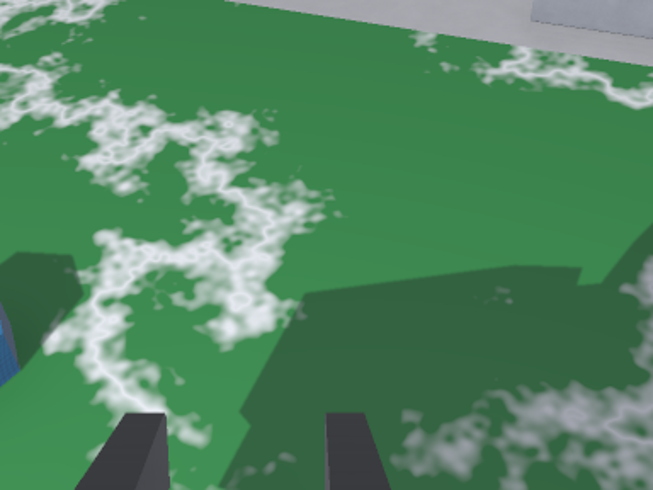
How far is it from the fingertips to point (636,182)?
Approximately 0.137 m.
